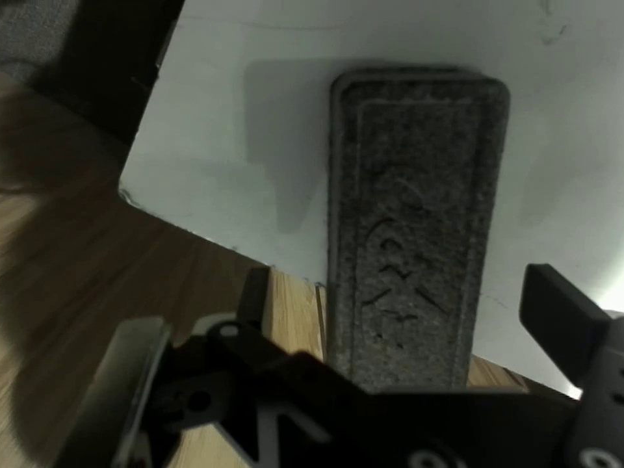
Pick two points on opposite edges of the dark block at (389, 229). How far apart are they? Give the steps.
Physical span: about 4.9 cm
Endpoints: (329, 228), (487, 231)
Span in pixels = sqrt((487 - 329)^2 + (231 - 228)^2) = 158 px
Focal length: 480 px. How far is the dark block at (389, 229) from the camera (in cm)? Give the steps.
Distance = focal length * physical span / span in pixels = 480 * 4.9 / 158 = 14.9 cm
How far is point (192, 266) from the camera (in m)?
0.762
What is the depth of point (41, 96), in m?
1.045
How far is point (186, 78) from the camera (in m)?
0.165
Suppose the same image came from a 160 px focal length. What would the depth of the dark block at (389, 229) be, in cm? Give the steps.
Distance = focal length * physical span / span in pixels = 160 * 4.9 / 158 = 5.0 cm
